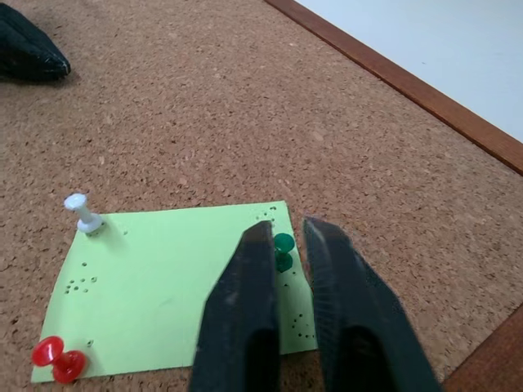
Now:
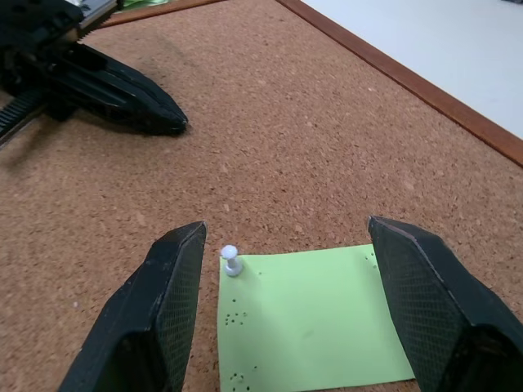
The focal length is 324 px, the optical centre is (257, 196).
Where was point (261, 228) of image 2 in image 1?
[139, 181]
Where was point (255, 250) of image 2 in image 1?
[125, 205]
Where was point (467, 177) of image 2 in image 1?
[383, 129]
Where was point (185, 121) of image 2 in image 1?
[66, 65]
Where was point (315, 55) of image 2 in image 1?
[238, 12]
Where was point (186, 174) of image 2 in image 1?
[61, 125]
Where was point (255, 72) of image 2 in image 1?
[167, 25]
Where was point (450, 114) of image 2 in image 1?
[372, 68]
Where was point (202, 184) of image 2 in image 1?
[77, 135]
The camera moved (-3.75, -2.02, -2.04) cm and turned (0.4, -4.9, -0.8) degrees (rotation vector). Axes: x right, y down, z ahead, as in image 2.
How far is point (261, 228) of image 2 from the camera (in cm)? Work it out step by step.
Same point in image 1: (139, 181)
Lens distortion: small
Without the rotation = (139, 181) rotated by (-0.4, 4.9, 0.8) degrees = (170, 182)
Disparity in x = 170 - 261 = -91 px
Pixels from centre = 170 - 257 = -87 px
Depth = (focal length * move right - pixels from centre * move ahead) / disparity = (324 * (-3.75) - (-87) * (-2.04)) / (-91) = (-1215 - 177.48) / (-91) = -1392.48 / (-91) = 15.3 cm
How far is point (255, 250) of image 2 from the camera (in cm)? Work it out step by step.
Same point in image 1: (125, 205)
Lens distortion: small
Without the rotation = (125, 205) rotated by (-0.4, 4.9, 0.8) degrees = (156, 205)
Disparity in x = 156 - 255 = -99 px
Pixels from centre = 156 - 257 = -101 px
Depth = (focal length * move right - pixels from centre * move ahead) / disparity = (324 * (-3.75) - (-101) * (-2.04)) / (-99) = (-1215 - 206.04) / (-99) = -1421.04 / (-99) = 14.4 cm
